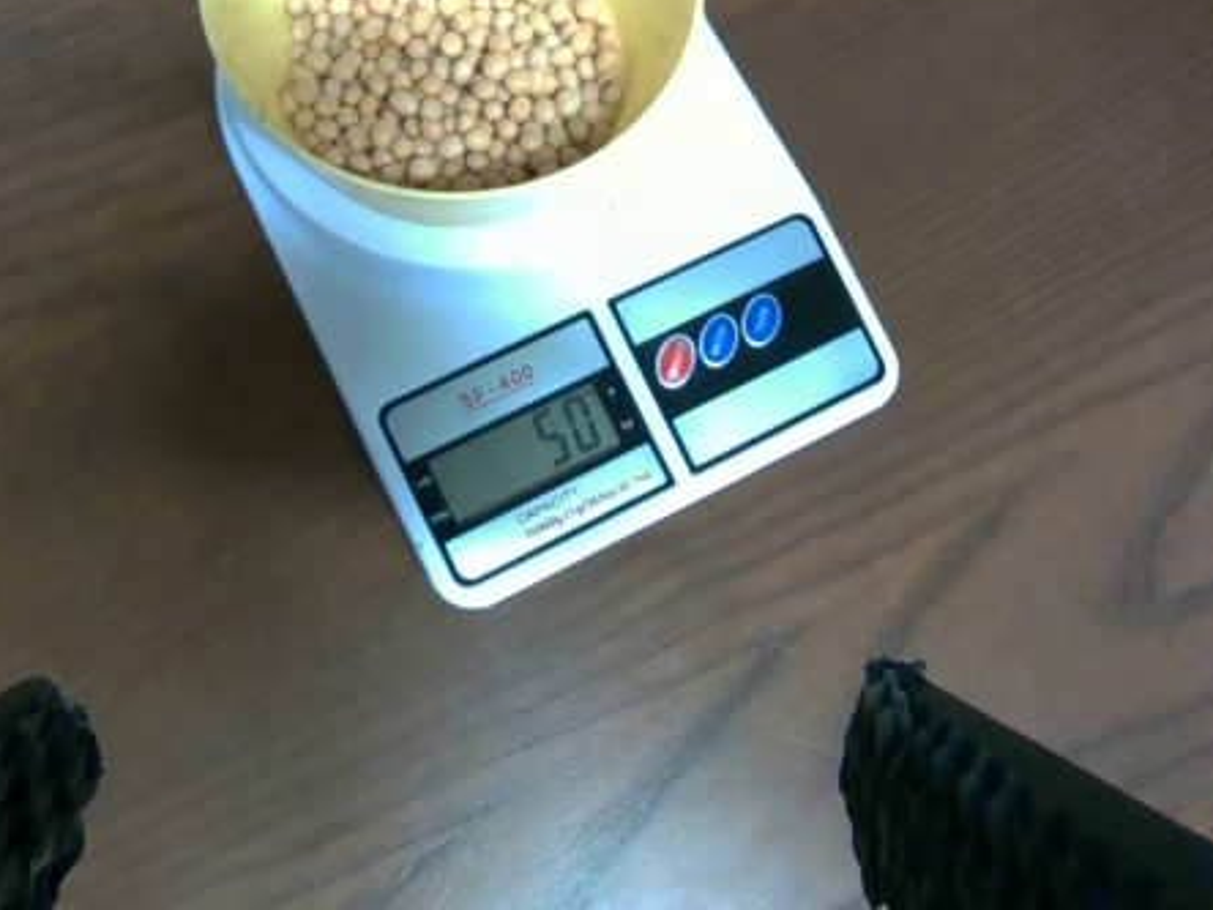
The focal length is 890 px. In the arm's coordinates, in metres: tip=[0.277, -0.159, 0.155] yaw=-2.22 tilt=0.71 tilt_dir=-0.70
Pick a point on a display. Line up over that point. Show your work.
Display: at (523, 446)
Going straight down, the gripper lands at: (447, 683)
Gap right in the picture ≈ 0.020 m
Gap up in the picture ≈ 0.064 m
Picture right, in the arm's axes = (cos(yaw), sin(yaw)) = (cos(-2.22), sin(-2.22)) = (-0.605, -0.797)
Picture up, in the arm's axes = (-sin(yaw), cos(yaw)) = (0.797, -0.605)
Move = gap right × picture right + gap up × picture up = 0.020 × (-0.605, -0.797) + 0.064 × (0.797, -0.605) = (0.039, -0.055) m
Goal = tip + move = (0.277, -0.159) + (0.039, -0.055) = (0.316, -0.214) m
Distance to move = √(0.039² + (-0.055)²) = 0.067 m
Lined up before moving (within 0.02 m)? 0.067 ≥ 0.02, so no
